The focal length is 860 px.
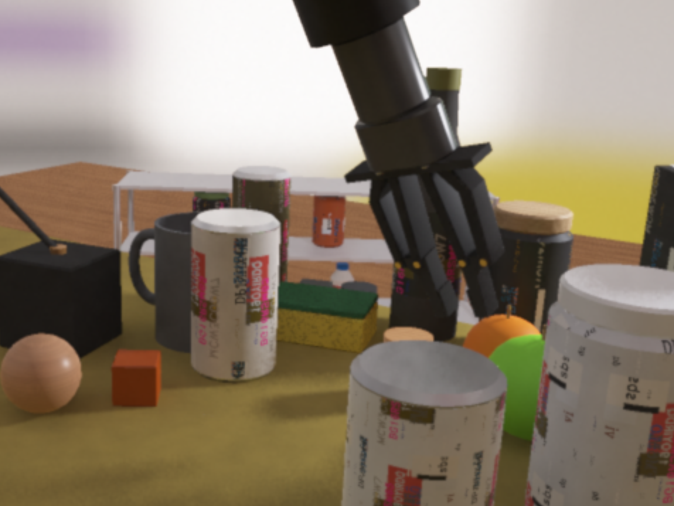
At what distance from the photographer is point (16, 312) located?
667 mm

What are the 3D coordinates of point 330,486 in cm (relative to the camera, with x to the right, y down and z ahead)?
(-0.4, 13.9, 50.9)

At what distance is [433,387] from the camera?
1.272 ft

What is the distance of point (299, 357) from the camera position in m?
0.700

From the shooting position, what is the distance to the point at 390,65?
481mm

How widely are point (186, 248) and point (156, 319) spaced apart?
7.8 centimetres

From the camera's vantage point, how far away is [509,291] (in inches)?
27.47

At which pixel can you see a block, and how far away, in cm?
(136, 379), 58.8 cm

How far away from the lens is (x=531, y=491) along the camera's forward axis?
480mm

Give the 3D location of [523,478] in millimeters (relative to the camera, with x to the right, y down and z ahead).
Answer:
(114, 138, 534)

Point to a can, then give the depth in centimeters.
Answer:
(234, 294), 62.1 centimeters

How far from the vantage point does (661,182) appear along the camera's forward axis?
1.874ft

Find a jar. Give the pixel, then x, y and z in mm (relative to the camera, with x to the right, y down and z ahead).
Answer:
[627,411], at (141, 77, 427)

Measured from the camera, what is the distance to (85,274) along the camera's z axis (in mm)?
659

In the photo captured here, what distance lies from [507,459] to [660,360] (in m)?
0.166

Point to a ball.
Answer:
(40, 373)
